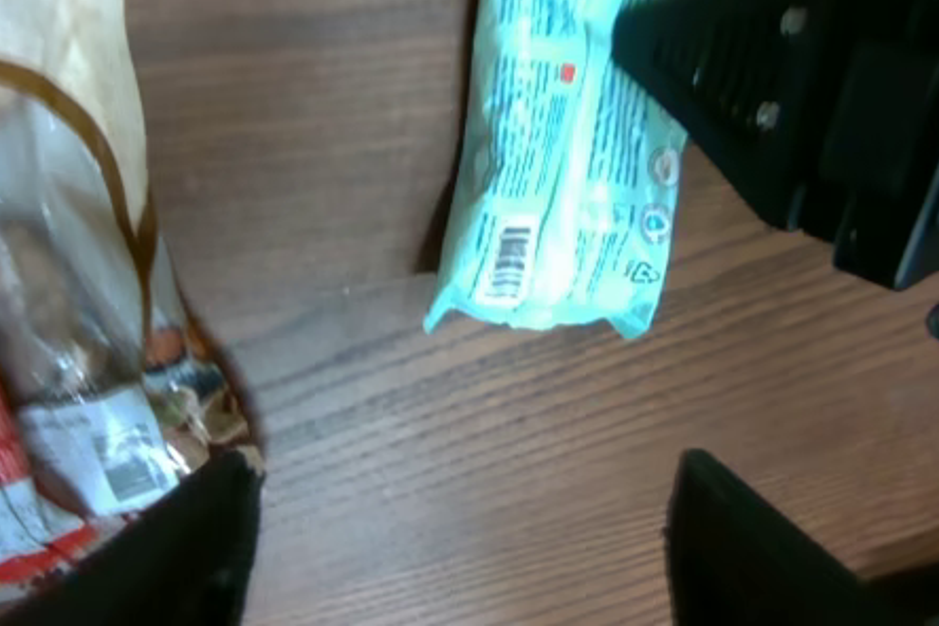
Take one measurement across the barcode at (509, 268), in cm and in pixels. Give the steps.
True size ≈ 2.5 cm
Endpoints: (499, 303), (522, 226)
Apparent size = √((522 − 499)² + (303 − 226)²) = 80 px
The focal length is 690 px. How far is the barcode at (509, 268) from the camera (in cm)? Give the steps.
Depth = focal length × true size ÷ apparent size = 690 × 2.5 ÷ 80 = 21.6 cm
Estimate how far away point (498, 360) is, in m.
0.252
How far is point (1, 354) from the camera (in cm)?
18.0
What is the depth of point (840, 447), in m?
0.311
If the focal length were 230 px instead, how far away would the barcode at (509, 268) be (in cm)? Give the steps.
Depth = focal length × true size ÷ apparent size = 230 × 2.5 ÷ 80 = 7.2 cm
